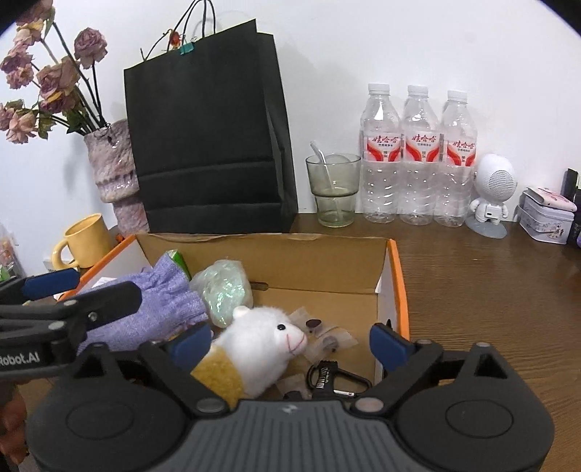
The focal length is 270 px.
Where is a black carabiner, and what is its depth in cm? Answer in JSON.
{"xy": [330, 377], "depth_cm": 20.0}
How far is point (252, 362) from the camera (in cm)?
17.7
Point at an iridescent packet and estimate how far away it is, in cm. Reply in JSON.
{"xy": [223, 289], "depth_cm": 24.0}
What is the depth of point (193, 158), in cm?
36.5
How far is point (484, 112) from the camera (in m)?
0.319
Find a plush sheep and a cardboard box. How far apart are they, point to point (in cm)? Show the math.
Plush sheep: at (261, 345), depth ~ 18.8 cm
Cardboard box: at (398, 283), depth ~ 19.1 cm
Difference in the image plane ~ 11.0 cm
Depth difference = 19.1 - 18.8 = 0.3 cm
Total distance = sqrt(difference in the image plane**2 + depth difference**2) = sqrt(11.0**2 + 0.3**2) = 11.0 cm
